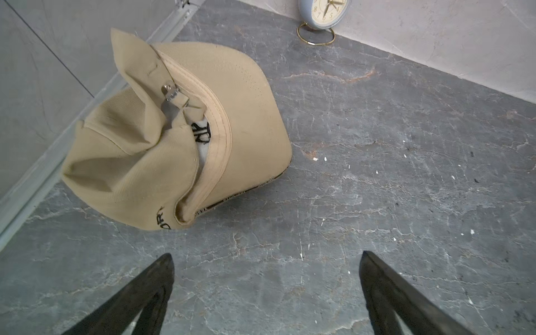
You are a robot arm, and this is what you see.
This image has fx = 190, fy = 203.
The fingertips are 11.1 cm off the floor.
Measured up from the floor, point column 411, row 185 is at 0.0 cm.
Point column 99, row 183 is 5.0 cm above the floor.
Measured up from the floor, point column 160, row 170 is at 3.9 cm.
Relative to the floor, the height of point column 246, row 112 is 1.9 cm.
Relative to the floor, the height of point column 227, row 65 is 4.6 cm.
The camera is 21.7 cm above the floor.
